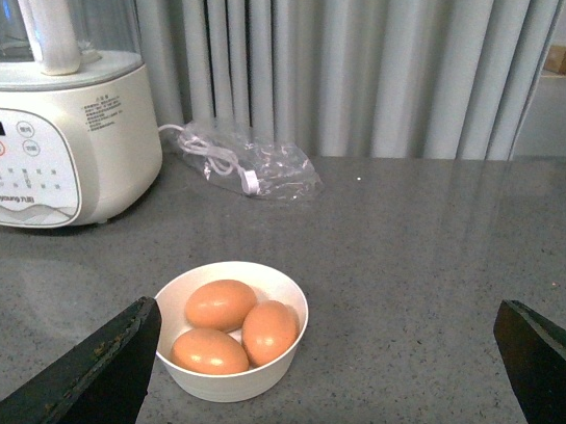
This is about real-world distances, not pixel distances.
How far would I have to move to get from the point at 40,64 to the point at 473,244 in a straight line? -> Approximately 0.495 m
Where in the image can you see the bowl? -> 229,385
